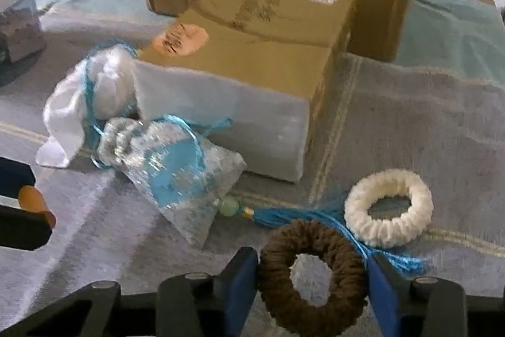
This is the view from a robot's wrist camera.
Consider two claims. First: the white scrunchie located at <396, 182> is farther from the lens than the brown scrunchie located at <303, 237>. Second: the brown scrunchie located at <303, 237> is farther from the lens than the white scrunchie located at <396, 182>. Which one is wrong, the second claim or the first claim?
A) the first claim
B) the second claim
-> B
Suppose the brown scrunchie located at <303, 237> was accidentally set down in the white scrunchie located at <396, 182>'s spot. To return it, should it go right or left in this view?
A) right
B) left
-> B
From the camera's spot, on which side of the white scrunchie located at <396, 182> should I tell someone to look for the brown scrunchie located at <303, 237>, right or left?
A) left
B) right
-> A
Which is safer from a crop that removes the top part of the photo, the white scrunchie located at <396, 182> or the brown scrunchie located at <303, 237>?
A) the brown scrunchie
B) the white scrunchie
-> A
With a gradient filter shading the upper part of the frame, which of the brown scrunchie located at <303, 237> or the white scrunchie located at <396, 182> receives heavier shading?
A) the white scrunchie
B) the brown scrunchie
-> A
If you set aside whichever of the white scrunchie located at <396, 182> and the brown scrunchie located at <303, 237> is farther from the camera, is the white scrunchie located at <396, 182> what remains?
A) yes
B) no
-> B
